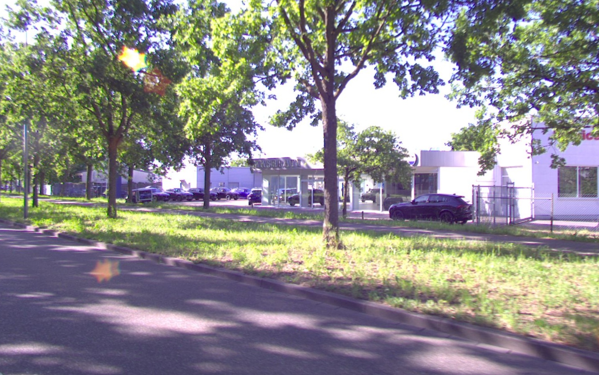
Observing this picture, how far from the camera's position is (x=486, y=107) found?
47.8ft

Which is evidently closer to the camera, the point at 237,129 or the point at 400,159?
the point at 400,159

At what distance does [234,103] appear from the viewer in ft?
35.3

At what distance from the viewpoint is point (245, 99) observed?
9.76 metres

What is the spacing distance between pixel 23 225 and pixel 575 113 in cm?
2056

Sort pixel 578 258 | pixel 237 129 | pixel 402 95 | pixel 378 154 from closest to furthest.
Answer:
pixel 578 258, pixel 402 95, pixel 378 154, pixel 237 129

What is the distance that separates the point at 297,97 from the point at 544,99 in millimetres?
7874

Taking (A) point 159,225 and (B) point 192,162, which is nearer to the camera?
(A) point 159,225

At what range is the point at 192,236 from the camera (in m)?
12.1

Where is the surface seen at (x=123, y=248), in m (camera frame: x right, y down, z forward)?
(-4.22, 1.42, 10.55)

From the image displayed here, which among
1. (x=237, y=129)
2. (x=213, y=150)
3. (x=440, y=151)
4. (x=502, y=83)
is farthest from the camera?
(x=440, y=151)

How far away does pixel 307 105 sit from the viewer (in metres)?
11.5

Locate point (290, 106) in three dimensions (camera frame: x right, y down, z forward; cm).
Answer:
(-24, -227, 1212)

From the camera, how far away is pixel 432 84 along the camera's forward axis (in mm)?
12306

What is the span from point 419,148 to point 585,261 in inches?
1174

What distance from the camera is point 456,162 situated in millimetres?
29695

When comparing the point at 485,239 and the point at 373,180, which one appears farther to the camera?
the point at 373,180

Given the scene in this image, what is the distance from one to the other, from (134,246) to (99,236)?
306 cm

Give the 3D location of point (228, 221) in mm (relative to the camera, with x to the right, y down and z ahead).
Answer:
(-2861, 1312, 17394)

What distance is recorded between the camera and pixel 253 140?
1065 inches

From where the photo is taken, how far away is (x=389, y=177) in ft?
63.1

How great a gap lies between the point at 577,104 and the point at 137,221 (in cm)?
1679

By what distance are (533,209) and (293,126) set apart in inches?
785
